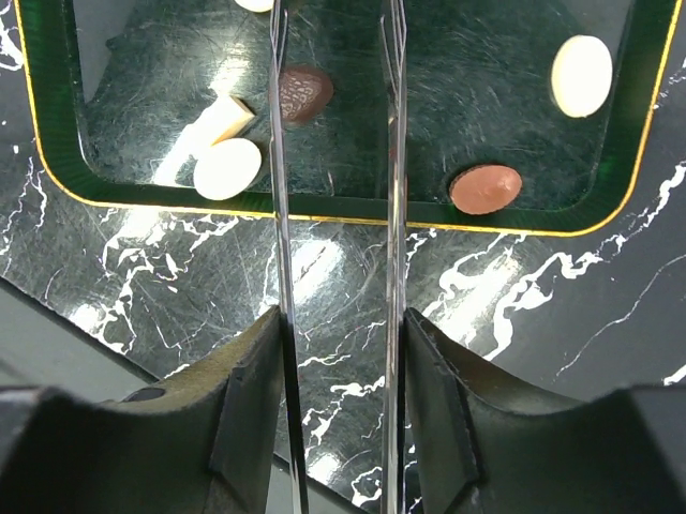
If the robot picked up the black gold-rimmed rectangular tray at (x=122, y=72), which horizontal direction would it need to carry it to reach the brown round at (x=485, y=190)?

Right

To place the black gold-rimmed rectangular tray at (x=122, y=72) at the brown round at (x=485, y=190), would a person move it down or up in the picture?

Down

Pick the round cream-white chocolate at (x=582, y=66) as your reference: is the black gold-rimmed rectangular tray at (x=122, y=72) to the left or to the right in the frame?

Left

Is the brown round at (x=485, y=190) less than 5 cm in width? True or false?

True

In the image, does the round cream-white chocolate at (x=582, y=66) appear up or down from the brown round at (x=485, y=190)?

Up

